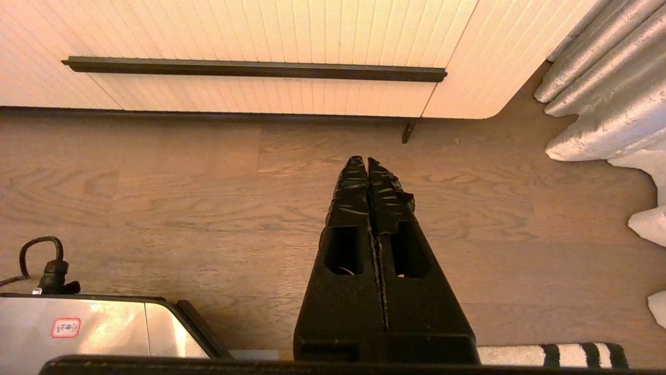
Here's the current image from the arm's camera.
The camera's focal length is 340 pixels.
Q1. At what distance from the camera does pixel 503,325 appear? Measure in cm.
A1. Approximately 65.6 centimetres

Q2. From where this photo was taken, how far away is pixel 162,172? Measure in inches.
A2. Approximately 29.9 inches

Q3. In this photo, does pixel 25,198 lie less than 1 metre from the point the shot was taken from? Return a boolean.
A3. True

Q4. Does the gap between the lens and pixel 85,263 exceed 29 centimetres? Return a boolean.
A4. True

